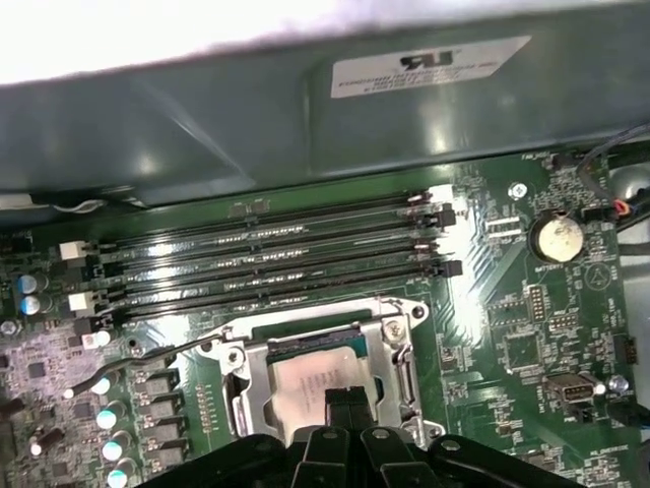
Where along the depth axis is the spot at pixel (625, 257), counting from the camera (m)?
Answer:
0.198 metres
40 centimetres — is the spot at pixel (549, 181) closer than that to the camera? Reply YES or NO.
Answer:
YES
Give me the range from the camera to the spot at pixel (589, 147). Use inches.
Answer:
6.6 inches
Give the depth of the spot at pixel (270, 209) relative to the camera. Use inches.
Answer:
6.9 inches
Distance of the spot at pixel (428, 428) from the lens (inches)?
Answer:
7.1 inches
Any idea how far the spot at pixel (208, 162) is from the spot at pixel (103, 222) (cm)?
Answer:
8.5 centimetres
